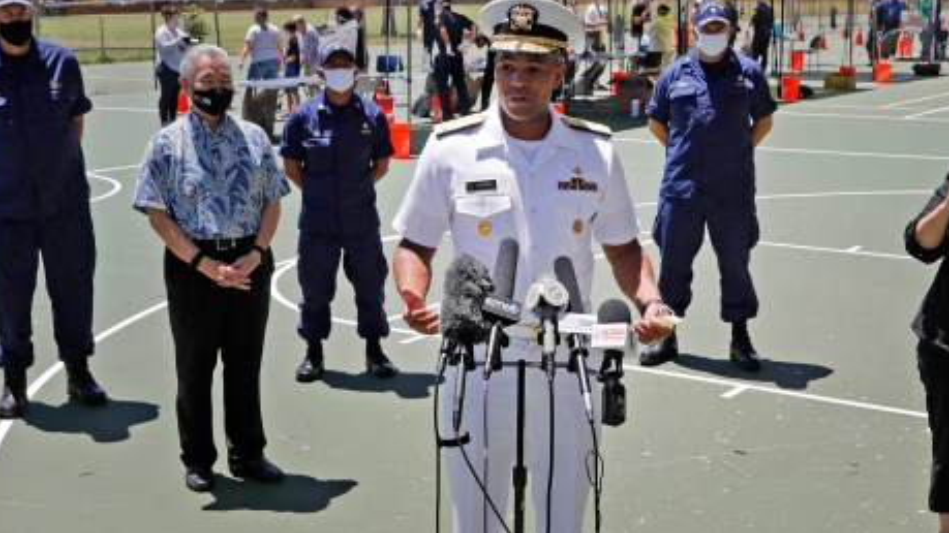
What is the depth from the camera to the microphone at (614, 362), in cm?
332.4
